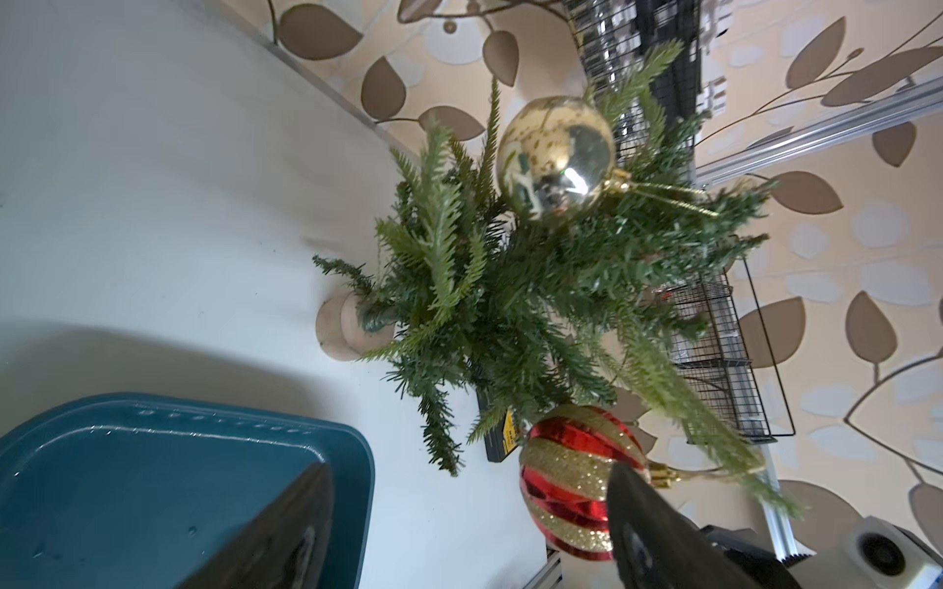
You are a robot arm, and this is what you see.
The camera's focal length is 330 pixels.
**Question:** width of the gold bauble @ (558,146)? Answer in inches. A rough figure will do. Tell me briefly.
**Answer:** For the gold bauble @ (558,146), the width is 2 inches.

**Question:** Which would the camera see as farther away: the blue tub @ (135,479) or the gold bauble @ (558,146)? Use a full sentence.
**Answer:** Of the pair the blue tub @ (135,479) and the gold bauble @ (558,146), the one farther out is the blue tub.

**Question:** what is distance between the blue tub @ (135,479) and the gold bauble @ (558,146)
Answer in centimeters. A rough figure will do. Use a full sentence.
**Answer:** The real-world distance between the blue tub @ (135,479) and the gold bauble @ (558,146) is approximately 35 centimeters.

